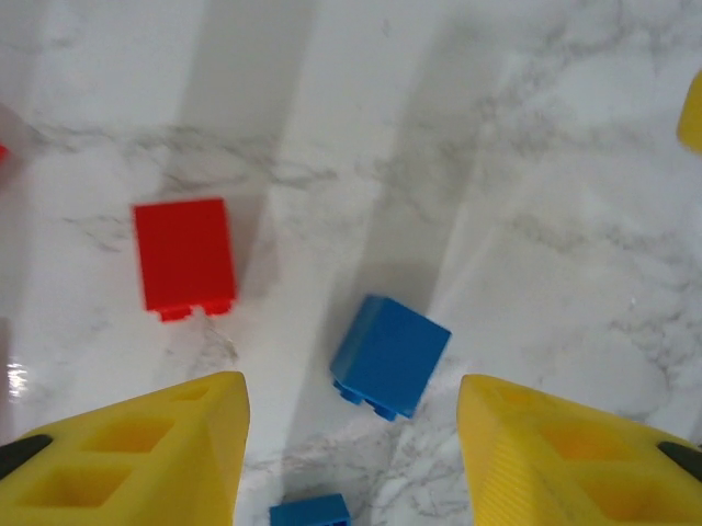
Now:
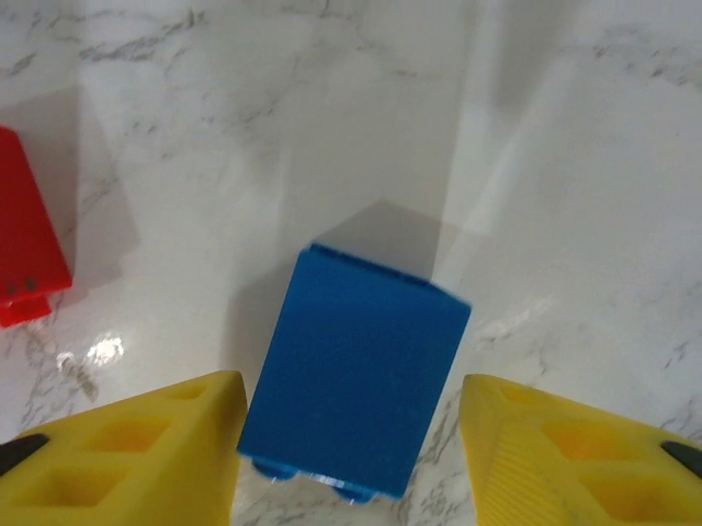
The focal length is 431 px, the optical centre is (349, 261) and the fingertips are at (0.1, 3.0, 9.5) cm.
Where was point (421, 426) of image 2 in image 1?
[418, 390]
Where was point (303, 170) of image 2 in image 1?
[370, 255]
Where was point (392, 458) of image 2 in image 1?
[405, 398]
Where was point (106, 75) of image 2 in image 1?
[281, 192]
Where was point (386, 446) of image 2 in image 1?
[405, 391]
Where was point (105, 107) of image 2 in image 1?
[277, 207]
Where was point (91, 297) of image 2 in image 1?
[246, 305]
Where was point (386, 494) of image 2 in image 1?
[403, 416]
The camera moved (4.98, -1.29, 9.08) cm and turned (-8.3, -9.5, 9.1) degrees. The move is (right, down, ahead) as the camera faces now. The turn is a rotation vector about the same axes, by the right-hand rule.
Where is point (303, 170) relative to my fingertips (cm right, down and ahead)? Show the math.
In image 1: (370, 255)
Lens distortion: small
Without the rotation = (370, 255) rotated by (8.3, 9.5, -9.1) degrees = (437, 182)
Parallax in x = 437 - 303 = 134 px
Pixels from centre = 437 - 349 = 88 px
Depth = (focal length * move right - pixels from centre * move ahead) / parallax = (431 * 4.98 - 88 * 9.08) / 134 = (2146.38 - 799.04) / 134 = 1347.34 / 134 = 10.1 cm
Right of the camera = (x - centre x) * depth / focal length = (303 - 349) * 10.1 / 431 = -1.1 cm
Down from the camera = (y - centre y) * depth / focal length = (170 - 261) * 10.1 / 431 = -2.1 cm
Offset = (right, down, depth) - fingertips = (-1.1, -2.1, 10.1) - (0.1, 3.0, 9.5) = (-1.2, -5.1, 0.6) cm
Between the fingers? no
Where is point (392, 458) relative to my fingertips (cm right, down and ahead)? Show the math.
In image 1: (405, 398)
Lens distortion: small
Without the rotation = (405, 398) rotated by (8.3, 9.5, -9.1) degrees = (493, 320)
Parallax in y = 320 - 458 = -138 px
Pixels from centre = 320 - 261 = 59 px
Depth = (focal length * move down - pixels from centre * move ahead) / parallax = (431 * (-1.29) - 59 * 9.08) / (-138) = (-555.99 - 535.72) / (-138) = -1091.71 / (-138) = 7.9 cm
Right of the camera = (x - centre x) * depth / focal length = (392 - 349) * 7.9 / 431 = 0.8 cm
Down from the camera = (y - centre y) * depth / focal length = (458 - 261) * 7.9 / 431 = 3.6 cm
Offset = (right, down, depth) - fingertips = (0.8, 3.6, 7.9) - (0.1, 3.0, 9.5) = (0.7, 0.6, -1.6) cm
Between the fingers? yes
